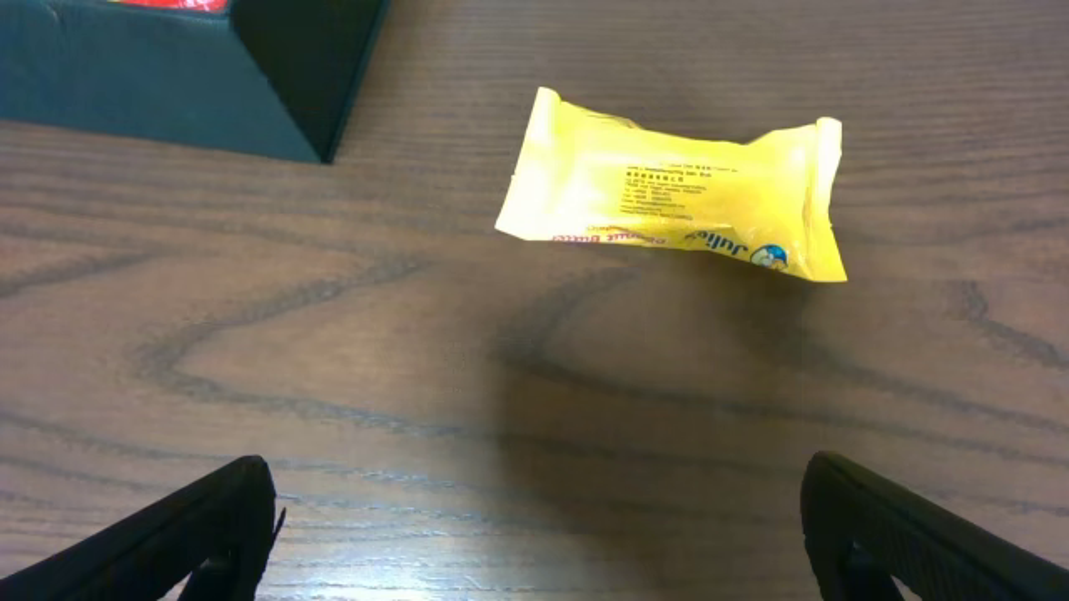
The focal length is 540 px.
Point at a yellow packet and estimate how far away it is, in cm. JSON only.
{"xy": [618, 184], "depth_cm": 20.3}
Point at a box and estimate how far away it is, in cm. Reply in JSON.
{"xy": [224, 74], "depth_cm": 18.7}
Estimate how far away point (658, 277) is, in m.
0.213
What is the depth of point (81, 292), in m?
0.216
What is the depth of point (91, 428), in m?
0.198
